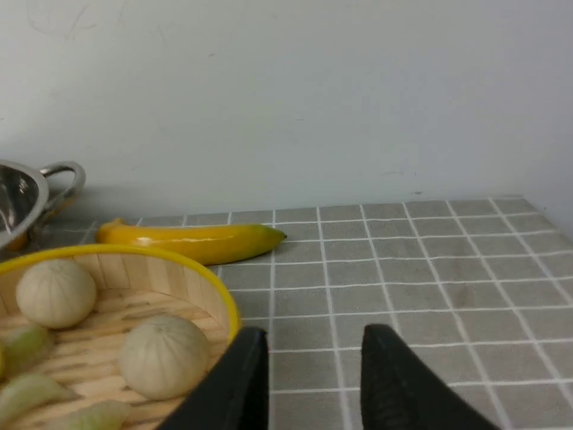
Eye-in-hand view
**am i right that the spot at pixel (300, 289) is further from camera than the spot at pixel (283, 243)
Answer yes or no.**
no

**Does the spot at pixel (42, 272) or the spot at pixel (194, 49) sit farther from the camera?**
The farther one is the spot at pixel (194, 49).

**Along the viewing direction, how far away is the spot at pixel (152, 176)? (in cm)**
I'd say 58.4 cm.

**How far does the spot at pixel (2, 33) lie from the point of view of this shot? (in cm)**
Somewhere near 51.0 cm.

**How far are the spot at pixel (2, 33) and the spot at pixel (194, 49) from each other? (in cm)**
Close to 17.5 cm.

